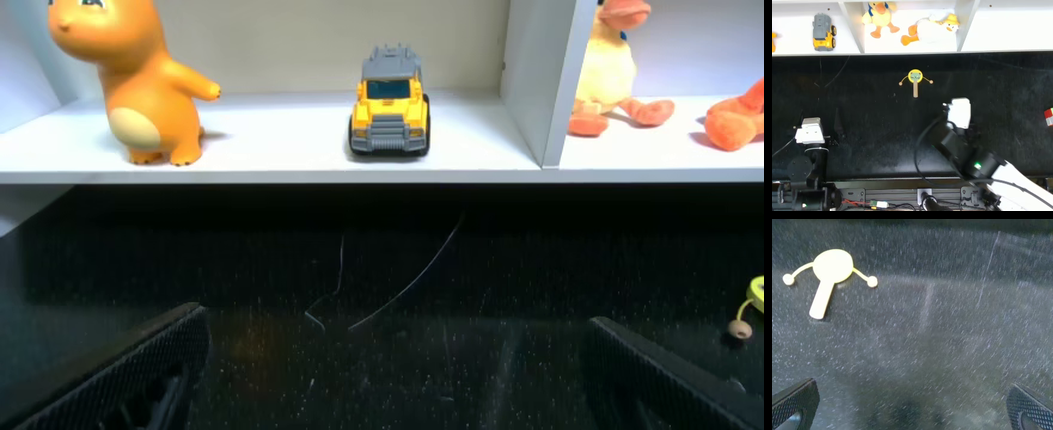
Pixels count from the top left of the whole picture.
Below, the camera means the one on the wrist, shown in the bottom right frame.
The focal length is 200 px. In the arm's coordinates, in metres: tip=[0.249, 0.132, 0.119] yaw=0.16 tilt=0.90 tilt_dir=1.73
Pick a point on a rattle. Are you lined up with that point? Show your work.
Rattle: at (830, 272)
Going straight down, the gripper lands at: (912, 396)
Offset right in the image ≈ -0.101 m
Offset up in the image ≈ 0.134 m
Image right, in the arm's axes = (cos(yaw), sin(yaw)) = (cos(0.16), sin(0.16)) = (0.987, 0.159)
Image up, in the arm's axes = (-sin(yaw), cos(yaw)) = (-0.159, 0.987)
Move = offset right * image right + offset up * image up = -0.101 * (0.987, 0.159) + 0.134 * (-0.159, 0.987) = (-0.121, 0.116) m
Target = tip + move = (0.249, 0.132) + (-0.121, 0.116) = (0.128, 0.248) m
Distance to move = sqrt((-0.121)^2 + 0.116^2) = 0.168 m
Lined up (within 0.02 m)? 0.168 >= 0.02, so no
